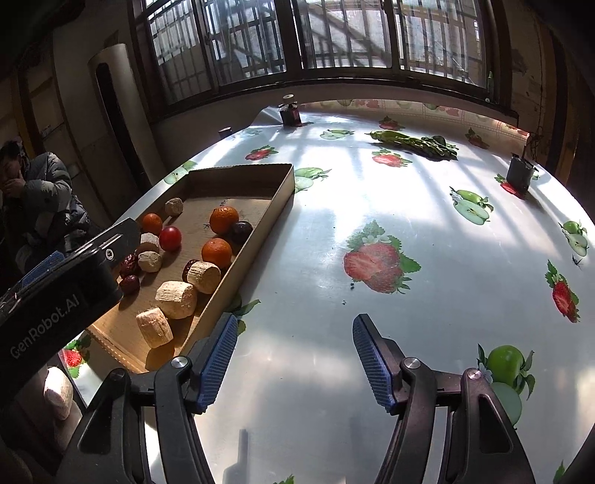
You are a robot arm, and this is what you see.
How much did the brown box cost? I can't tell the box's price from a photo.
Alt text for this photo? Gripper jaws over a fruit-patterned table covering, beside a shallow brown box of round and chunky items.
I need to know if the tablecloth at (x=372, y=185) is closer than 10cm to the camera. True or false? false
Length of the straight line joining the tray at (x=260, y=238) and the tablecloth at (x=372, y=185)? 18.0cm
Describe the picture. A sunlit table with a shiny fruit-print cover holds an open box of assorted items and a bunch of green leaves, with a gripper in front, barred windows behind and a person in a dark jacket at the left.
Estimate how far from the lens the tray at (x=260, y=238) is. 23.2cm
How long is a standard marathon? A standard marathon is about 42.2 kilometres, or 26.2 miles.
